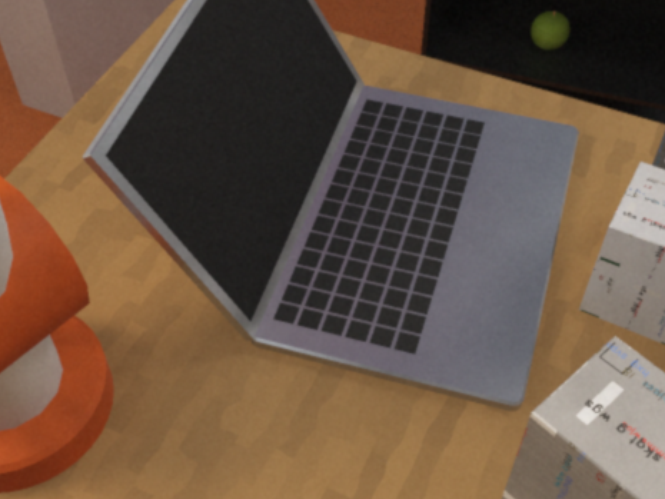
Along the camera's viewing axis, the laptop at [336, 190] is 768mm out.
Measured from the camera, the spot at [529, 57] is 1847mm away.
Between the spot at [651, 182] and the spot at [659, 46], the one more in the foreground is the spot at [651, 182].
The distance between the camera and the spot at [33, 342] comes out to 548mm.
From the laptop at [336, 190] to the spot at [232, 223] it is 130mm.
